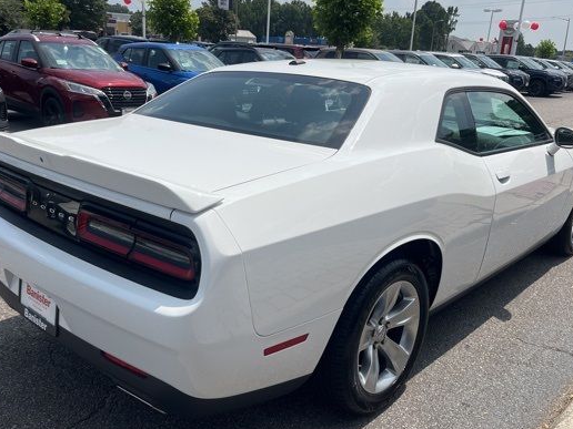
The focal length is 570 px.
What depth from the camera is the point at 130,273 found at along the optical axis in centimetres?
204

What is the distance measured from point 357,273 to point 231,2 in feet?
145

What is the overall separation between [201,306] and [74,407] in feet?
4.07

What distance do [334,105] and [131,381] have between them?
5.40 feet

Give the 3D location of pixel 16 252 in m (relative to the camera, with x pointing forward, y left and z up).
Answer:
(2.37, 1.12, -0.16)

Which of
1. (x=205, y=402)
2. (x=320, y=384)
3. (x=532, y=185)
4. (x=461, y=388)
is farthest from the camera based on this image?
(x=532, y=185)

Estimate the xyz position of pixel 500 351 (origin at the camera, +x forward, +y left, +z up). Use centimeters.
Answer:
(344, -129, -83)

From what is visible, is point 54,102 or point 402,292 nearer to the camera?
point 402,292

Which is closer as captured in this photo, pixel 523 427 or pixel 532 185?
pixel 523 427

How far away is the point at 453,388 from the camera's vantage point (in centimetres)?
302

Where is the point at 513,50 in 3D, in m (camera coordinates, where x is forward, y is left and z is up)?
(42.44, -16.66, 12.05)

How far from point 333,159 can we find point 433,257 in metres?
0.85

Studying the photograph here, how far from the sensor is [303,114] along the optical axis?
2930mm

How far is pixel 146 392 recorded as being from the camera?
2.02 m

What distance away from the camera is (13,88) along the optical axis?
9.93 metres

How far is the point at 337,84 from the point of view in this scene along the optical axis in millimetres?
3075

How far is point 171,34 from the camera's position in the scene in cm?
2443

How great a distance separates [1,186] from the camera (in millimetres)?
2718

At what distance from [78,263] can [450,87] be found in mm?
2215

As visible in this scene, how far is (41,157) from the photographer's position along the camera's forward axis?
93.5 inches

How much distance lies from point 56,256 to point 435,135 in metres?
1.93

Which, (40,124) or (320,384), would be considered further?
(40,124)

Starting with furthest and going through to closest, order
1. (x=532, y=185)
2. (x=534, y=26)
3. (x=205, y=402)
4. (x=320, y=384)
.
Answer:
(x=534, y=26), (x=532, y=185), (x=320, y=384), (x=205, y=402)
